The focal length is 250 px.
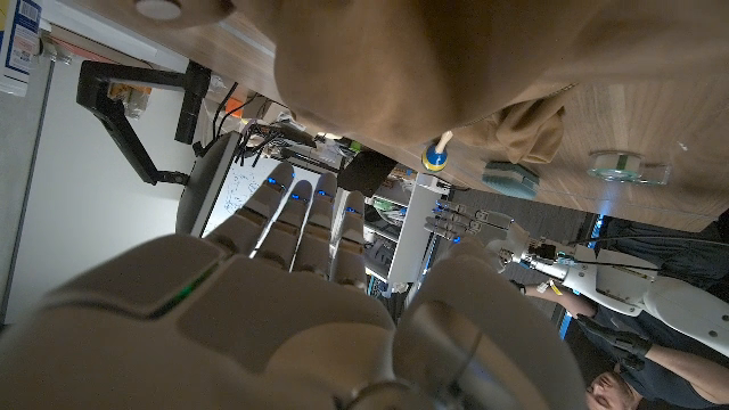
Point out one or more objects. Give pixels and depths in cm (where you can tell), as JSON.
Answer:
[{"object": "tape", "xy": [629, 166], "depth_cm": 32.9}, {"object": "maraca", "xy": [435, 156], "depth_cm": 52.3}, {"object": "jacket", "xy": [387, 68]}]

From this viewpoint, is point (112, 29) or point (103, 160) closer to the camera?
point (112, 29)

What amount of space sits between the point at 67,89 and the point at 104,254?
102.6cm

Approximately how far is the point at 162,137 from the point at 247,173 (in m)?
0.630

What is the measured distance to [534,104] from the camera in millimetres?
222

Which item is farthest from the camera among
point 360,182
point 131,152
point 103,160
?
point 103,160

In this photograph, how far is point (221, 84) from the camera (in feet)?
2.635

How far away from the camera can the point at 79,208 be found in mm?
1707

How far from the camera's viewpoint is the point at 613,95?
0.748ft

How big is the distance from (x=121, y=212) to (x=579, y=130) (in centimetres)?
252.6

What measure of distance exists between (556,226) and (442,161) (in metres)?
1.753

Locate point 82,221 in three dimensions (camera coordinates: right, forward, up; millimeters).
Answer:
(-1896, 1729, -66)

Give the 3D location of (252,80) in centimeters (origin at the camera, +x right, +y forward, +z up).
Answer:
(-22.1, 52.0, 24.9)

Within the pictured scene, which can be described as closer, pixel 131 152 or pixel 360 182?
pixel 131 152

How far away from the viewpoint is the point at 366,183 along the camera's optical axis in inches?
39.88

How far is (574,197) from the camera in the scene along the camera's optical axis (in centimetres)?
66.0

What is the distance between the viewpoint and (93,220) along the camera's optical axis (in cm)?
176.0

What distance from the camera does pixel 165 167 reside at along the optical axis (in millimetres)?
1937
